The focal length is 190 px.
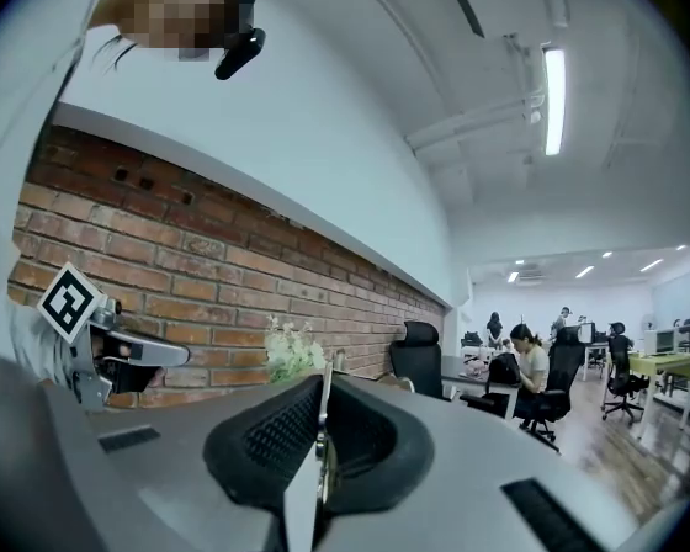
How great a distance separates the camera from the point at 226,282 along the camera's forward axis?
0.450 meters

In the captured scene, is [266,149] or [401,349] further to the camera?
[401,349]

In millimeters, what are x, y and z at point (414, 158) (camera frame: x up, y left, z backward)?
(1128, -683, -1572)

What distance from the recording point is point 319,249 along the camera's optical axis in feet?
2.408

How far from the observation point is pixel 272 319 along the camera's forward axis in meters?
0.553

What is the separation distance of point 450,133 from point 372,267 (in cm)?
149.9

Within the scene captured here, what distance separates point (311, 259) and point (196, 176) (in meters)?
0.468

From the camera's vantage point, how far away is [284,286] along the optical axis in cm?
59.7

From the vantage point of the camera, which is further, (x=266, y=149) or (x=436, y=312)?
(x=436, y=312)

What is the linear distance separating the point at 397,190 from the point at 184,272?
1151 mm

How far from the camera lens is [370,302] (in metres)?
0.985

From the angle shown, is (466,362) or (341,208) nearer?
(341,208)

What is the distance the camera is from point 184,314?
35.8cm

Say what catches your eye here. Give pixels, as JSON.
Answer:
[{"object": "clip", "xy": [325, 405]}]

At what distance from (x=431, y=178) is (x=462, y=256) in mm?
1221

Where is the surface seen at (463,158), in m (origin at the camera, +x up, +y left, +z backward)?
(1.349, -1.389, -1.754)

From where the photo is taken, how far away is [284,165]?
462 mm

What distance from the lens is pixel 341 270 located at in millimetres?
827
